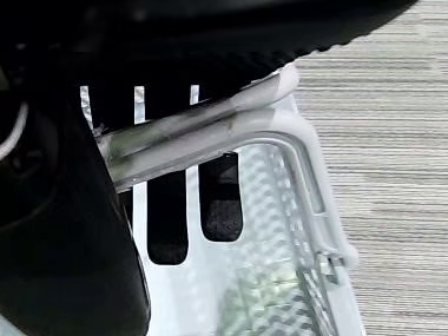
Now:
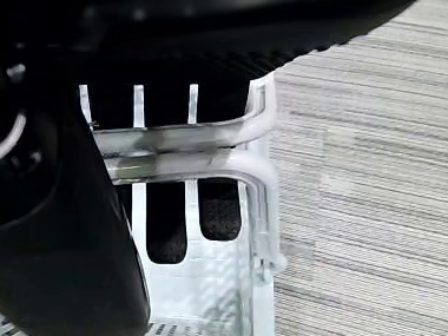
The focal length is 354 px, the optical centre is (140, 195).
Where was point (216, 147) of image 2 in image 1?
moved
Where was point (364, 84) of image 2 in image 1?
hidden
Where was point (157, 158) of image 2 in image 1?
moved
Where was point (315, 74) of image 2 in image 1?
hidden
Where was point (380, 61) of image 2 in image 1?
hidden
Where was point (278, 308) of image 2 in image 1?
hidden
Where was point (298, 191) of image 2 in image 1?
hidden
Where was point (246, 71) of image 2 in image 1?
on the gripper
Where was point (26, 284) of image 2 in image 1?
on the gripper
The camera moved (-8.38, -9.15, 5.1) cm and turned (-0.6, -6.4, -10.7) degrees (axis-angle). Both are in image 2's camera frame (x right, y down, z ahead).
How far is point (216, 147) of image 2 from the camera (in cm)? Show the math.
In image 1: it moved, so can't triangulate
Depth ≈ 10.2 cm
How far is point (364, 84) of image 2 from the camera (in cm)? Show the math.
In image 1: hidden, so can't triangulate
Depth ≈ 77.1 cm
